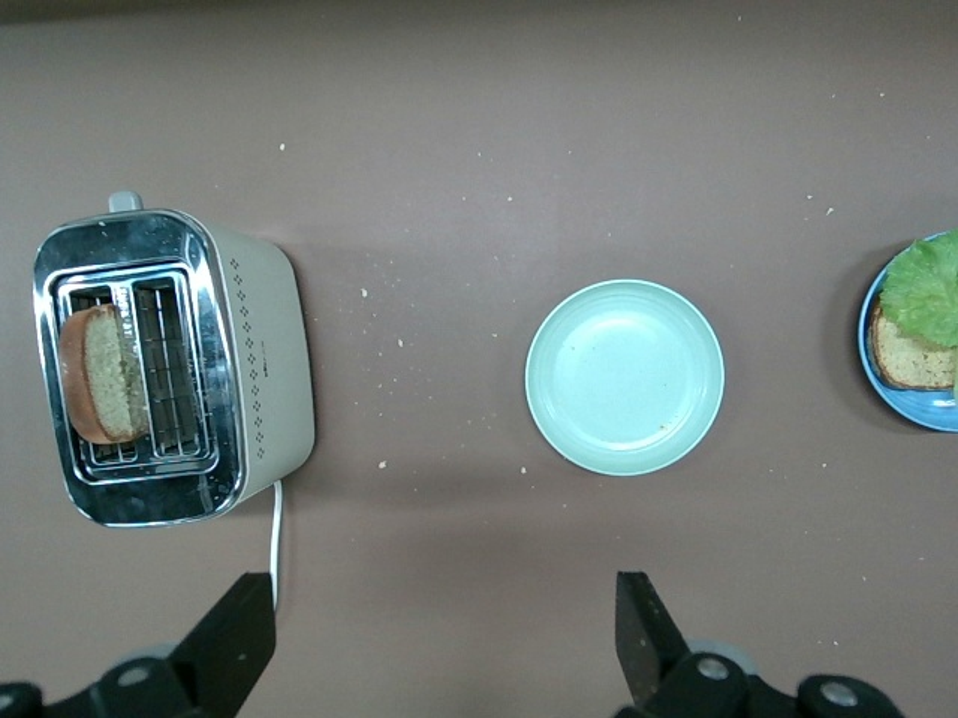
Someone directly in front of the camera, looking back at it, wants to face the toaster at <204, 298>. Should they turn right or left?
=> right
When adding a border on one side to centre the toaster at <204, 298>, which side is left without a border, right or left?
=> right
